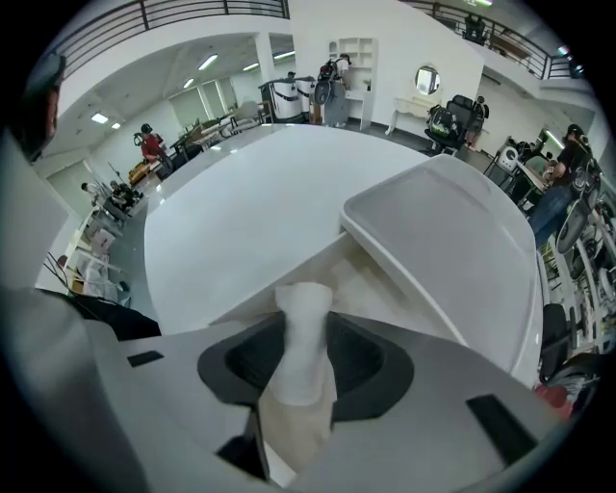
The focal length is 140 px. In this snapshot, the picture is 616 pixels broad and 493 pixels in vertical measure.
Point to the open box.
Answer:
(371, 288)

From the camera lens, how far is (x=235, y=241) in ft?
0.713

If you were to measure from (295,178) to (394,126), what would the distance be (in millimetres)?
3387

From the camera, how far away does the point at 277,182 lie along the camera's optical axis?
11.32 inches

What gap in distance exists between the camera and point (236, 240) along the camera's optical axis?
0.218 m

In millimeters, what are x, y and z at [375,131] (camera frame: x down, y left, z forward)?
(-2220, -1314, 2296)

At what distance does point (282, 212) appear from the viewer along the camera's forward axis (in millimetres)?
240

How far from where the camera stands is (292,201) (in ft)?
0.828

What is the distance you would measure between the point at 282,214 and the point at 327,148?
10.29 inches

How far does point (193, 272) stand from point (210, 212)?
132 mm

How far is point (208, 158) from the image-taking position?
1.424 feet

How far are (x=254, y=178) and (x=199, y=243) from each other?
0.183 metres

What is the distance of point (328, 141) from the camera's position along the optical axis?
38.4cm

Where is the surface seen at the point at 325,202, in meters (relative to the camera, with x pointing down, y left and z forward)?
(-0.071, -0.029, 0.245)

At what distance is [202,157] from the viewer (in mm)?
455

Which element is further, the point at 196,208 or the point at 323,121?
the point at 323,121

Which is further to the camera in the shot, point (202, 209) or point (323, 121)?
point (323, 121)

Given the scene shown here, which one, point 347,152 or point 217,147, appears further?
point 217,147
